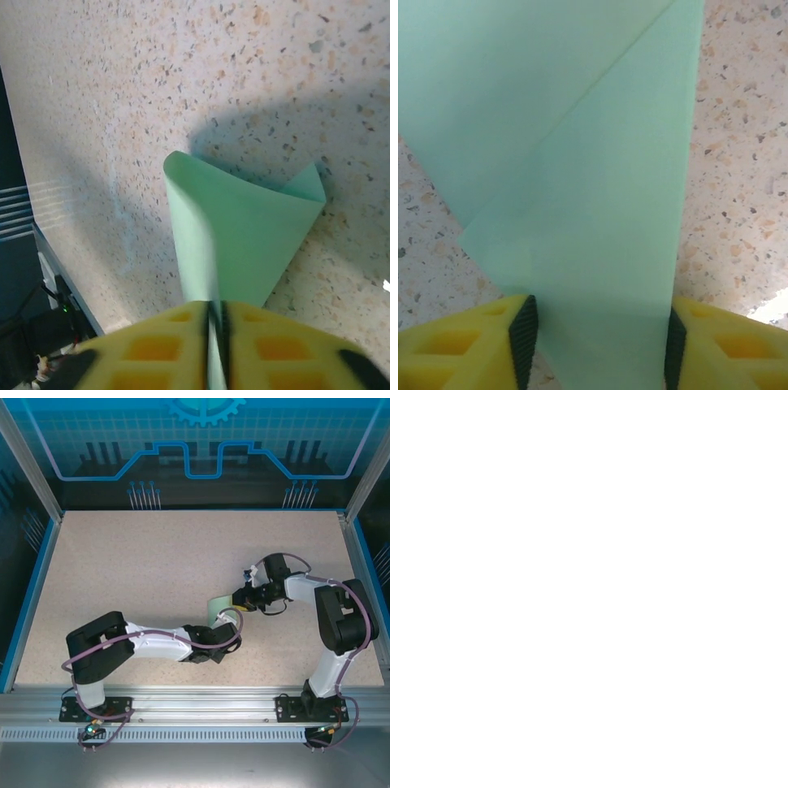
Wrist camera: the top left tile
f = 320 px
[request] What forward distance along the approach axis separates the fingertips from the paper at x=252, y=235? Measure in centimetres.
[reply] Around 2.9 cm.
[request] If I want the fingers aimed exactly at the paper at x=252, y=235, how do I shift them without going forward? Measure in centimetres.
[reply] Right 1.3 cm; up 0.9 cm.
